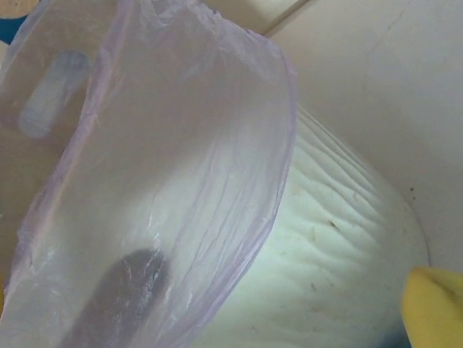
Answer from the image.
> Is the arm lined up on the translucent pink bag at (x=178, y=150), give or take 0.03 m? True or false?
true
